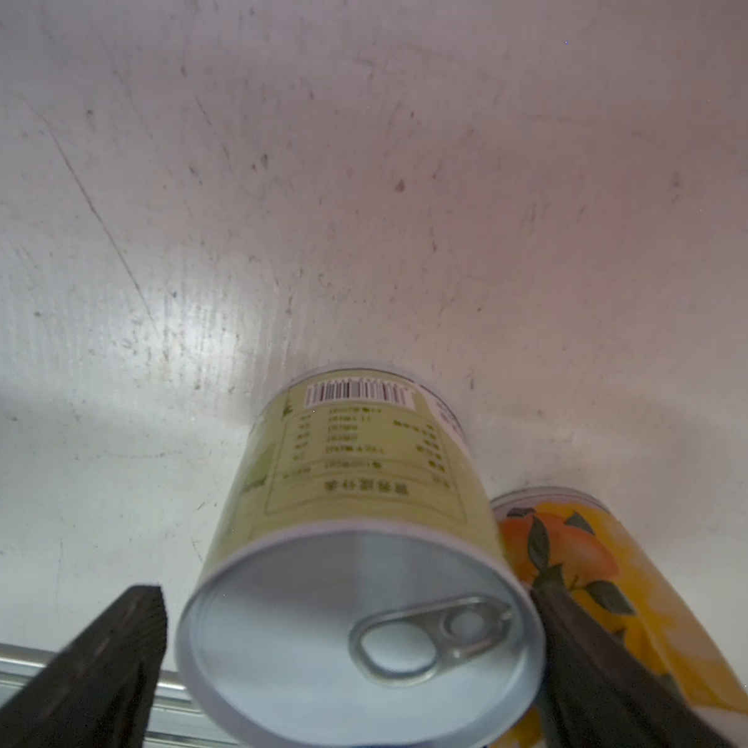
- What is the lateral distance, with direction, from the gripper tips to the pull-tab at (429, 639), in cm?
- Roughly 1.4 cm to the right.
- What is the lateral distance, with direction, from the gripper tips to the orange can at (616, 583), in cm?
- Roughly 7.0 cm to the right.
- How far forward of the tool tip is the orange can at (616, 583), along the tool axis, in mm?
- 15 mm.
